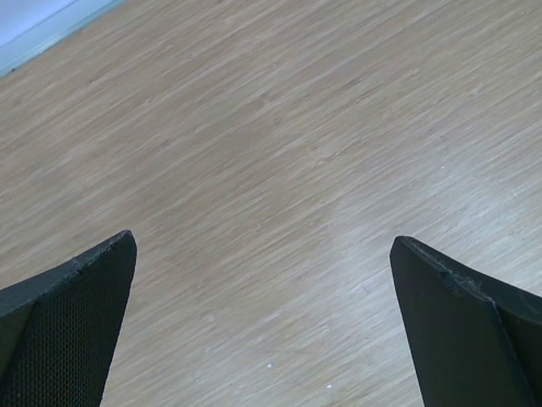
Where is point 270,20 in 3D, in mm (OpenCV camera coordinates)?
(-1, -181, 419)

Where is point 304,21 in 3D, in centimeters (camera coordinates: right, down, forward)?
(3.3, -17.9, 41.7)

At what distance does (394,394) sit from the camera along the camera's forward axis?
16.05 inches

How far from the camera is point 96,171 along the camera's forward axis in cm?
43.0

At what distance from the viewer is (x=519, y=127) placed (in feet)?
1.32

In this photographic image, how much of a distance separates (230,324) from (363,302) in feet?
0.42

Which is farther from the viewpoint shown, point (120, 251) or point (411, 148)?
point (411, 148)

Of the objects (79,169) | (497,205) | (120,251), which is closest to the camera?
(120,251)

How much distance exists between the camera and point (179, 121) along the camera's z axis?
0.42 metres

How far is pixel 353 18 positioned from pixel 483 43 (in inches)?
4.99

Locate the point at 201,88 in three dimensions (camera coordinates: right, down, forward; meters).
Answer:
(-0.069, -0.114, 0.423)

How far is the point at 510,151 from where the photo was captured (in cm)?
40.2

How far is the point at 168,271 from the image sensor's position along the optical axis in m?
0.42

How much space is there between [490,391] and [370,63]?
37.4 cm

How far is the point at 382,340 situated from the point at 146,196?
266mm

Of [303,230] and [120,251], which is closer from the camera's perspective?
[120,251]

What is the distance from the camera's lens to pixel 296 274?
0.41 m

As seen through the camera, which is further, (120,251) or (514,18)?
(514,18)

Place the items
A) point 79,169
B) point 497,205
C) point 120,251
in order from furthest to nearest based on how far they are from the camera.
point 79,169 > point 497,205 > point 120,251

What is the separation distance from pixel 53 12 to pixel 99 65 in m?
0.08

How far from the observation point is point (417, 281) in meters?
0.12

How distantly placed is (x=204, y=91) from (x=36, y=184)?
194 mm

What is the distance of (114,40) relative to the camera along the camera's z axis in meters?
0.43
